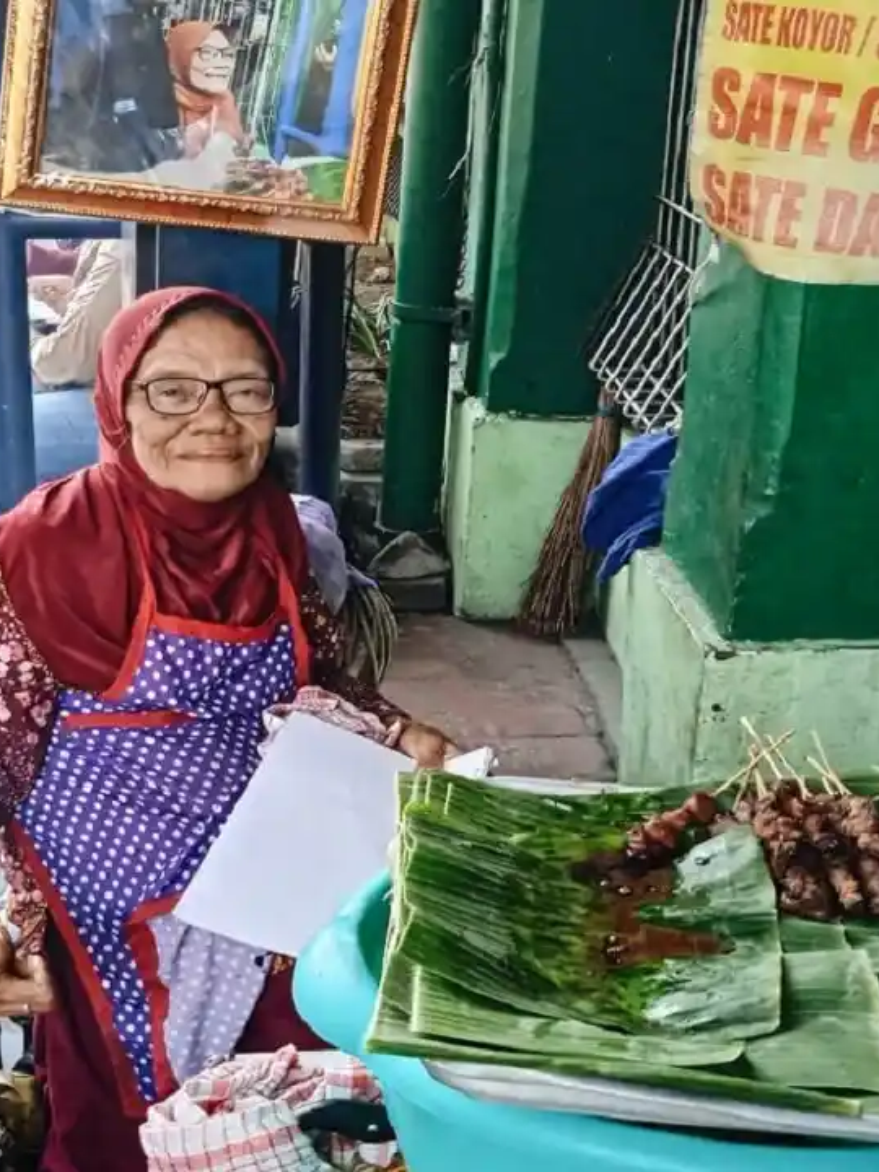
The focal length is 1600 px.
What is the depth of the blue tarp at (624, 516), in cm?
385.2
